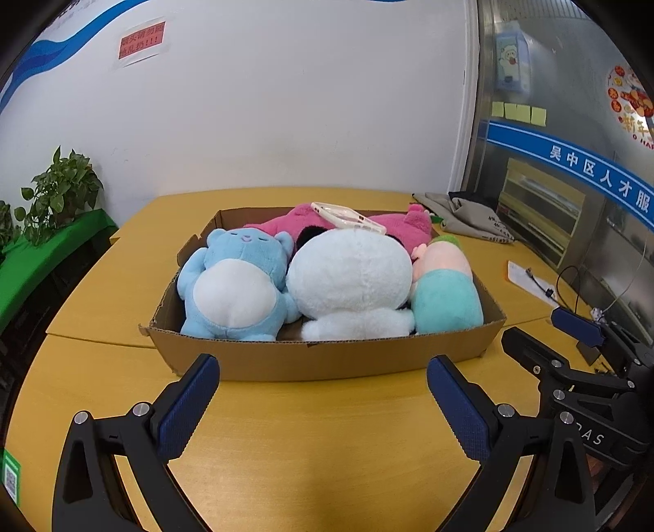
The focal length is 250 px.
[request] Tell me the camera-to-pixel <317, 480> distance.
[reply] 7.2in.
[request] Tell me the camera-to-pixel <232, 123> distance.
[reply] 29.4in.
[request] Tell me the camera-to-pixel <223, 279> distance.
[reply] 10.4in.
